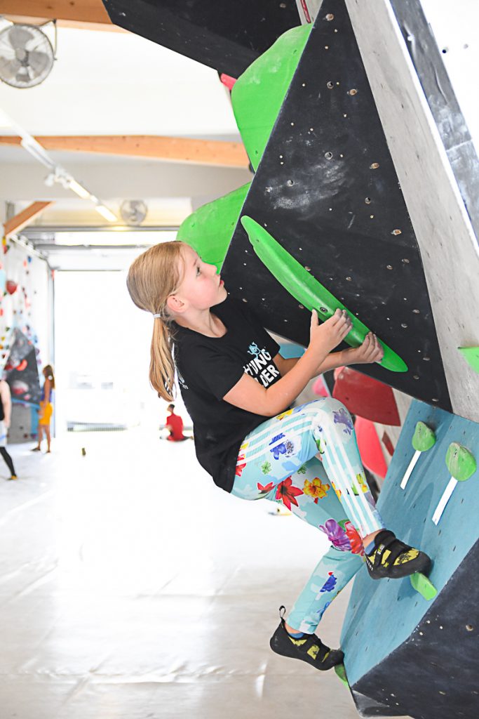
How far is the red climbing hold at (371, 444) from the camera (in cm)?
372.7
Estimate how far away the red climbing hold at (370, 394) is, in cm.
262.5
